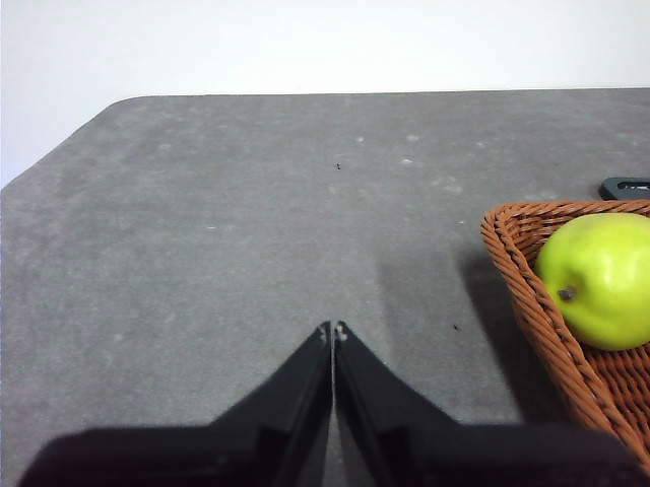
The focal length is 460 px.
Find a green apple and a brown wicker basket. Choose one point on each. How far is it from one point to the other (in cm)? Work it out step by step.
Green apple: at (599, 280), depth ~ 22.7 cm
Brown wicker basket: at (528, 294), depth ~ 22.6 cm
Offset across the image ~ 3.6 cm
Depth offset = 22.7 - 22.6 = 0.1 cm
Total distance = sqrt(offset across the image**2 + depth offset**2) = sqrt(3.6**2 + 0.1**2) = 3.6 cm
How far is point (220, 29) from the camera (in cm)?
68.9
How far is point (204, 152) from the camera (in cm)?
55.0
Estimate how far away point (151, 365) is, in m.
0.278
